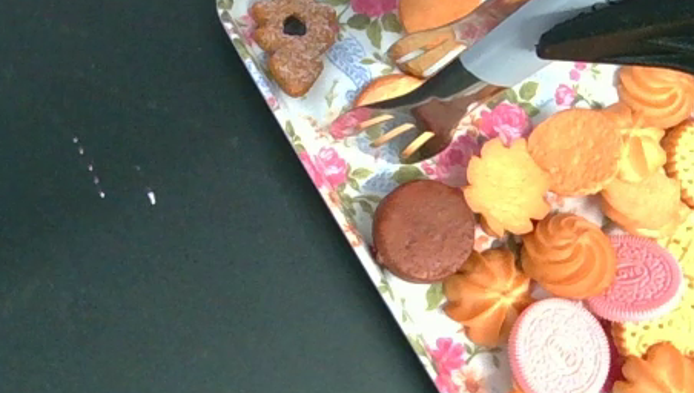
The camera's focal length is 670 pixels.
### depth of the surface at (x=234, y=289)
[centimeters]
Its depth is about 28.5 centimeters.

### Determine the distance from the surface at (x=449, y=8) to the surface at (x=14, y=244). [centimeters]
Best guess: 22.0 centimeters.

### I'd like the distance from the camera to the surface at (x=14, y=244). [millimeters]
I'd estimate 268 millimeters.

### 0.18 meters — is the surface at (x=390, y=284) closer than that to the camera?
nope

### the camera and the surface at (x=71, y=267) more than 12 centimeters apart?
yep

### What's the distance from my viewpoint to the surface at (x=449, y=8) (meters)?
I'd say 0.317 meters.

